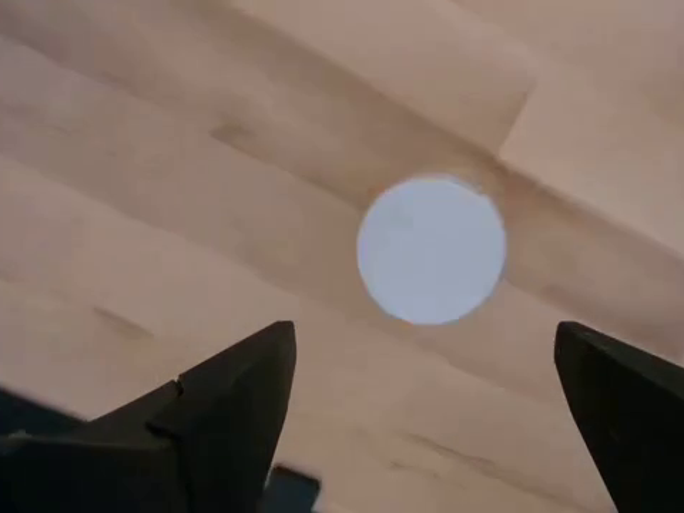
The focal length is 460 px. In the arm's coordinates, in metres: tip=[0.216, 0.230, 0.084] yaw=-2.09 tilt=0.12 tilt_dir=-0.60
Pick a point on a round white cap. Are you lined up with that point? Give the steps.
Round white cap: pixel (432, 250)
Spot straight below the gripper: (422, 296)
Offset right in the image ≈ 0.002 m
Offset up in the image ≈ 0.014 m
Image right, in the arm's axes = (cos(yaw), sin(yaw)) = (cos(-2.09), sin(-2.09)) = (-0.496, -0.868)
Image up, in the arm's axes = (-sin(yaw), cos(yaw)) = (0.868, -0.496)
Move = offset right · image right + offset up · image up = 0.002 · (-0.496, -0.868) + 0.014 · (0.868, -0.496) = (0.011, -0.009) m
Goal = tip + move = (0.216, 0.230) + (0.011, -0.009) = (0.227, 0.221) m
Distance to move = √(0.011² + (-0.009)²) = 0.014 m
Lined up (within 0.02 m)? 0.014 < 0.02, so yes
